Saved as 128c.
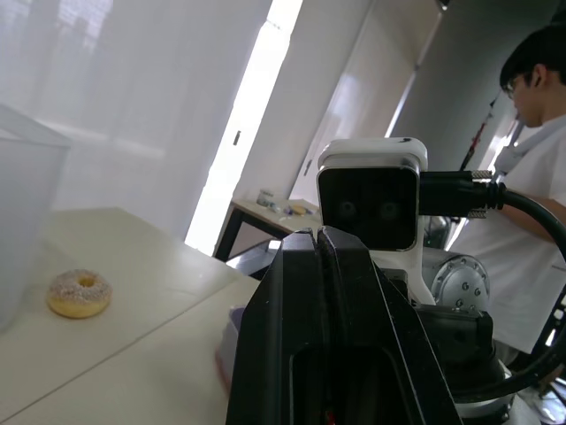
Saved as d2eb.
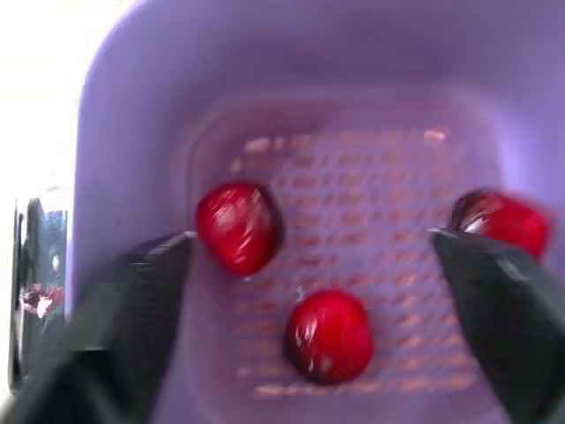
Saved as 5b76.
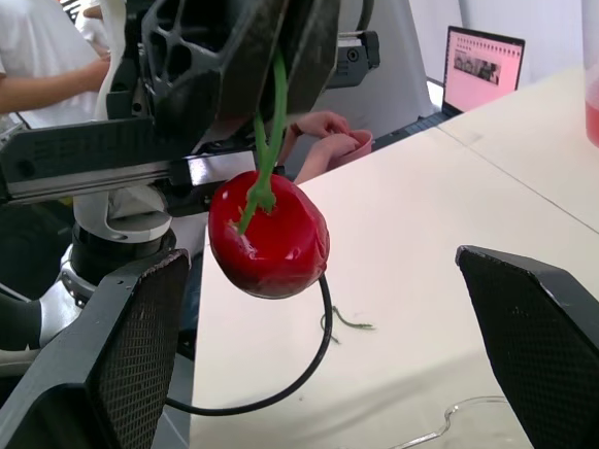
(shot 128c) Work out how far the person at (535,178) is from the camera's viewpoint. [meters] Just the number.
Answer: 0.88
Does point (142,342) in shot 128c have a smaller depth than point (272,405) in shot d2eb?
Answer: No
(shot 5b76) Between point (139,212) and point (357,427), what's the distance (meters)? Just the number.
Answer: 0.22
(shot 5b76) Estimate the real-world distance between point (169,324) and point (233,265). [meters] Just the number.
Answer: 0.02
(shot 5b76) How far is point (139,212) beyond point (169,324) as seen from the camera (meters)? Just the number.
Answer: 0.17
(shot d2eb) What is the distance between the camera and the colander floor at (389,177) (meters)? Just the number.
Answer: 0.13
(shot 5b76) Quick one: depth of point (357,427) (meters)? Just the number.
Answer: 0.29
